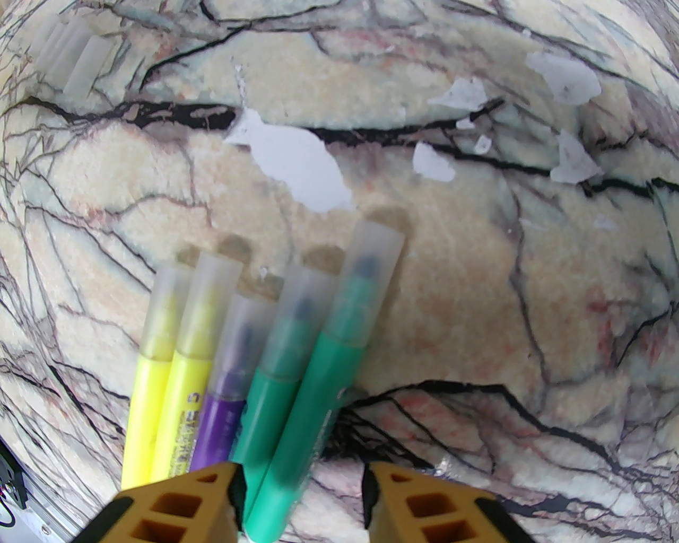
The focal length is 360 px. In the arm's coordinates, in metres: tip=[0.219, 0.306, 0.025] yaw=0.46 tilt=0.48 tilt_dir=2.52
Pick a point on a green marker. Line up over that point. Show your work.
Green marker: at (318, 382)
Going straight down, the gripper lands at: (324, 429)
Error right in the image ≈ -0.002 m
Error up in the image ≈ 0.016 m
Image right, in the arm's axes = (cos(yaw), sin(yaw)) = (cos(0.46), sin(0.46)) = (0.896, 0.444)
Image up, in the arm's axes = (-sin(yaw), cos(yaw)) = (-0.444, 0.896)
Move = error right × image right + error up × image up = -0.002 × (0.896, 0.444) + 0.016 × (-0.444, 0.896) = (-0.009, 0.013) m
Target = tip + move = (0.219, 0.306) + (-0.009, 0.013) = (0.210, 0.319) m
Length of the move = √((-0.009)² + 0.013²) = 0.016 m
Lined up already (within 0.02 m)? 0.016 < 0.02, so yes
